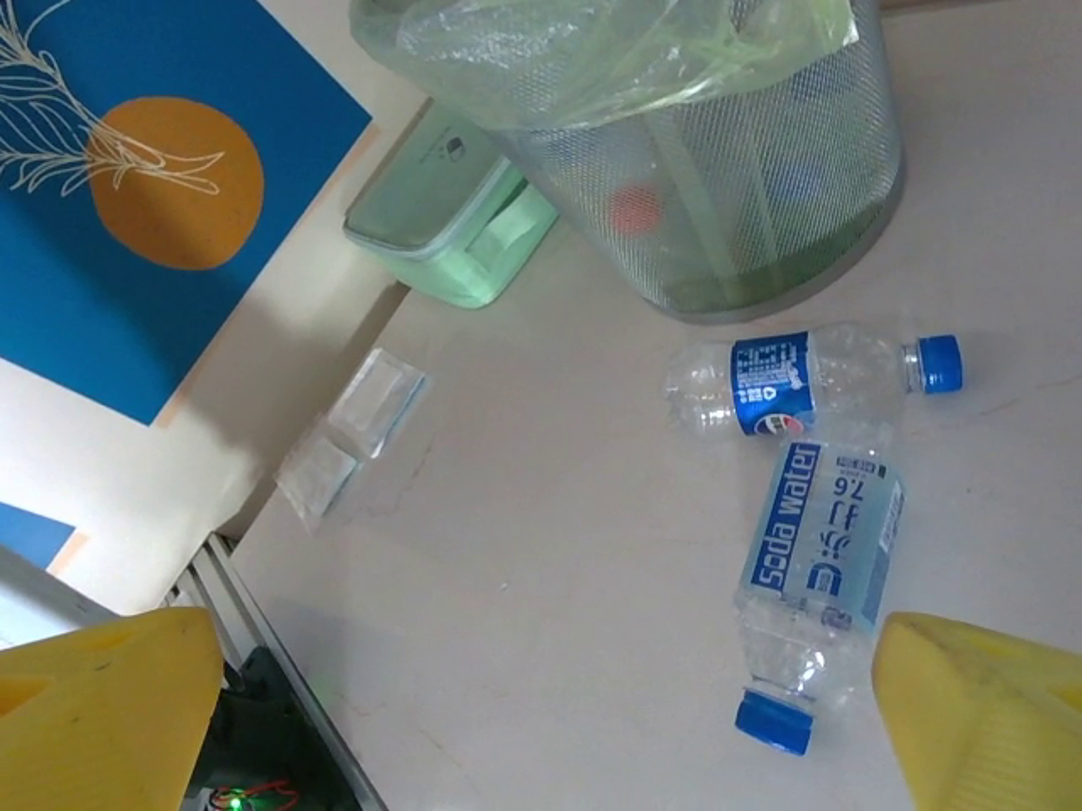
Query: Let me know whether the blue cap at column 768, row 718 exceeds 40 millimeters in width. (yes/no)
Result: no
